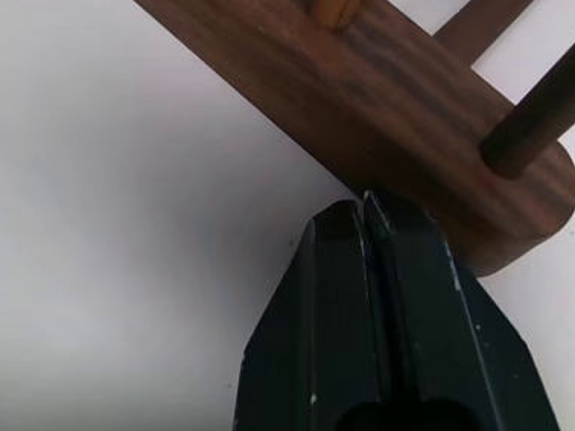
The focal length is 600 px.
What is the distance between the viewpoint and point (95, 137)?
0.104 m

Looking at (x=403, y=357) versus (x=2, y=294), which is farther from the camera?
(x=2, y=294)

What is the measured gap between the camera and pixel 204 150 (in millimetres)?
106

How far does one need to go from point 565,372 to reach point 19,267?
0.295 feet

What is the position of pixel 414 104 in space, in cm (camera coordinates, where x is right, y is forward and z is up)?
(2.0, 9.5, 1.8)

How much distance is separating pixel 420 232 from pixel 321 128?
0.032 m

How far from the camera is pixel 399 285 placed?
2.66 inches

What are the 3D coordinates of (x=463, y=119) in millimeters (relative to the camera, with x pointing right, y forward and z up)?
(28, 96, 15)

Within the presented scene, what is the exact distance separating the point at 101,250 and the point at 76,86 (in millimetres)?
31

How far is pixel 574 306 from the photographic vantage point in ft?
0.347

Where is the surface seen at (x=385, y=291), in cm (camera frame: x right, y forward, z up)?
(1.1, 7.0, -0.9)

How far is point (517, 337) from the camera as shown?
66mm

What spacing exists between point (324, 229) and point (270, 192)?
0.89 inches

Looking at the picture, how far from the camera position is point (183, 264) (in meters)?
0.098

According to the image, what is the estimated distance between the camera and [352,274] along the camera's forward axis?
2.86 inches

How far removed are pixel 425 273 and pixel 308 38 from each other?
0.046 meters

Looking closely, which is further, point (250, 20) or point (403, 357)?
point (250, 20)

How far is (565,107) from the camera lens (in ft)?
0.256

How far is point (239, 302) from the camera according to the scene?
3.81 inches

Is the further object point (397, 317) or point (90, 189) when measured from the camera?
point (90, 189)

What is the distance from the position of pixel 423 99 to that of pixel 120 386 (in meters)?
0.063
